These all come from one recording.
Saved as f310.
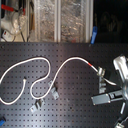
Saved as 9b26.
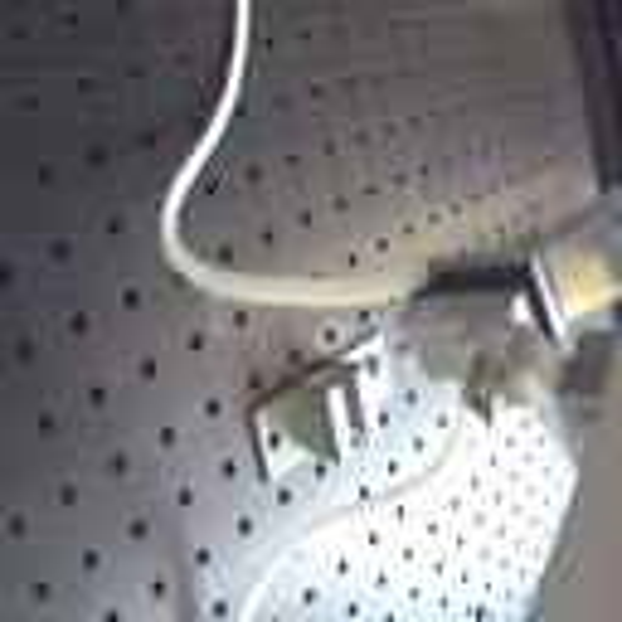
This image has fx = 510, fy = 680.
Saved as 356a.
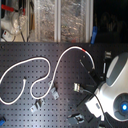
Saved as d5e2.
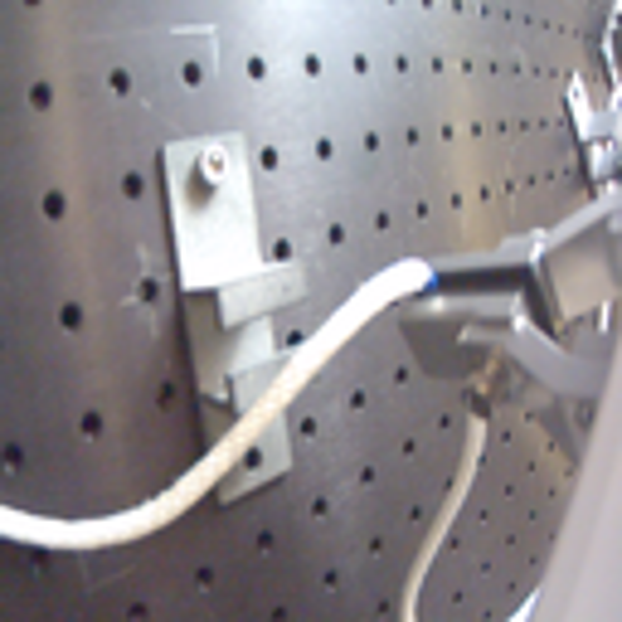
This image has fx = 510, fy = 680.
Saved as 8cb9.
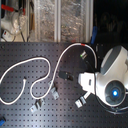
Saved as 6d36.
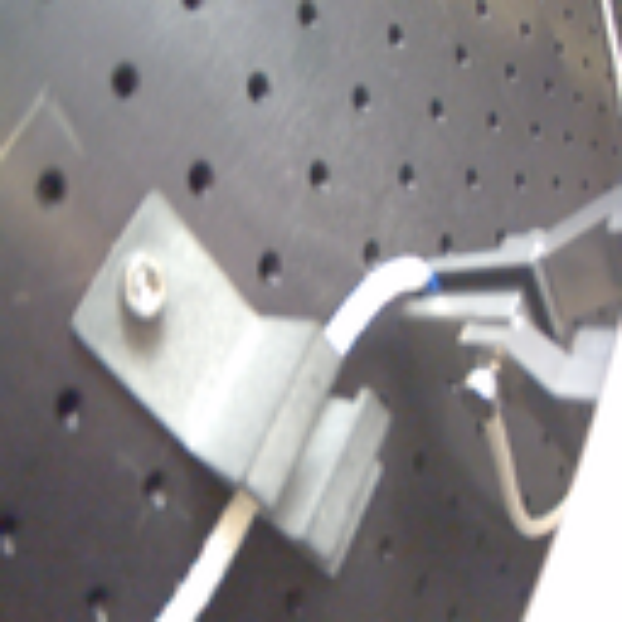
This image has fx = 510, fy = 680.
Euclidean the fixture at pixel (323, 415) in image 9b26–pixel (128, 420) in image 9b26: 9.2 centimetres.
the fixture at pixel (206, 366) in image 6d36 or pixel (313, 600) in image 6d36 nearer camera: The fixture at pixel (206, 366) in image 6d36.
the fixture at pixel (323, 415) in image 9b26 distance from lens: 24.6 centimetres.
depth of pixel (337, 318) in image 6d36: 12.8 centimetres.
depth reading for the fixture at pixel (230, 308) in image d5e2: 13.4 centimetres.
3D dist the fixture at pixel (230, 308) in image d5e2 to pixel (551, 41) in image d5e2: 28.0 centimetres.
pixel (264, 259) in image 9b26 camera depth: 25.1 centimetres.
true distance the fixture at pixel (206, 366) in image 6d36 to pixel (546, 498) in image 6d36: 18.0 centimetres.
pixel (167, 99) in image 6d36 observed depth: 11.0 centimetres.
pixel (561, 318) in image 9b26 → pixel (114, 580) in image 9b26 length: 19.6 centimetres.
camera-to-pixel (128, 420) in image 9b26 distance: 21.1 centimetres.
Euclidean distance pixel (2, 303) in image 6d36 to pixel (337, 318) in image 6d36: 7.8 centimetres.
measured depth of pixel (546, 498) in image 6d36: 22.0 centimetres.
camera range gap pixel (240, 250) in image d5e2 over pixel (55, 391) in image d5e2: 3.1 centimetres.
